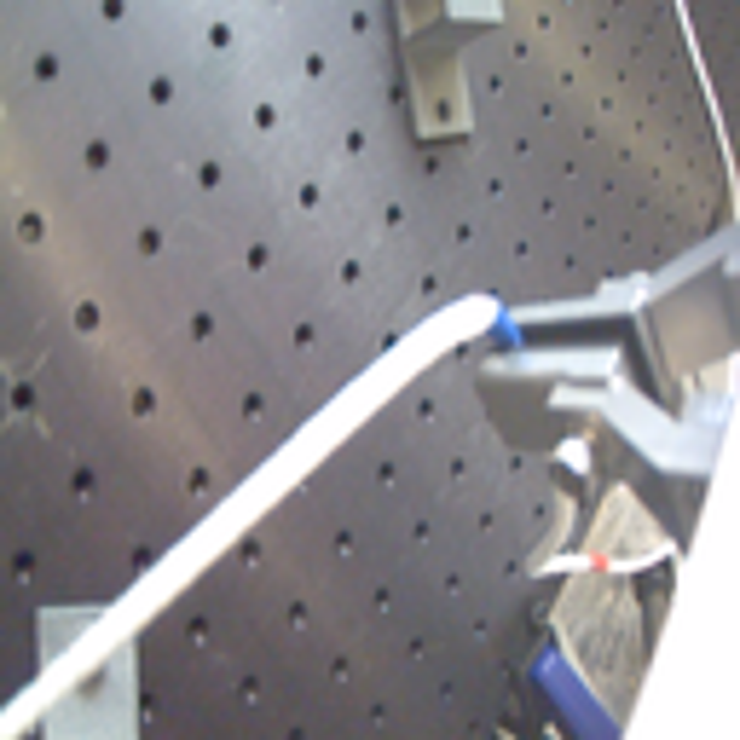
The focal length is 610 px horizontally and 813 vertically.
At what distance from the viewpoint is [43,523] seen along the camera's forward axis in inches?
5.79

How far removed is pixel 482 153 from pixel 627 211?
0.367 feet

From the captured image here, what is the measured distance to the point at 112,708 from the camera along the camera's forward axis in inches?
6.04

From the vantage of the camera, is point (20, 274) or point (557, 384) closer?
point (557, 384)

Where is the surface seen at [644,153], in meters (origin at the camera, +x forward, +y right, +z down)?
(0.316, 0.154, -0.095)

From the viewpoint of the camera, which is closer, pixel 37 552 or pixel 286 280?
pixel 37 552

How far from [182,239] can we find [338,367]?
0.061m

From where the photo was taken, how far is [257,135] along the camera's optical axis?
0.183 meters

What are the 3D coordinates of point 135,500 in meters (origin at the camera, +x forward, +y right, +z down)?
(0.163, -0.068, 0.027)

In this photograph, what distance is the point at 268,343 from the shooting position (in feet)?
0.612

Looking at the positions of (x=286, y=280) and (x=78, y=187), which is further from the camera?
(x=286, y=280)

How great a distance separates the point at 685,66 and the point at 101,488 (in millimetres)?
388

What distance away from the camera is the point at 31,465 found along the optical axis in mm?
145

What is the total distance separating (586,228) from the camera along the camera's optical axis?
0.938ft

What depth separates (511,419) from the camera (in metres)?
0.127

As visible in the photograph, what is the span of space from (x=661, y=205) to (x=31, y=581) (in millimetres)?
341

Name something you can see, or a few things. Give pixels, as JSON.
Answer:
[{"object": "cable", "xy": [274, 476]}]

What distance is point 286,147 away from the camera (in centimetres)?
18.8
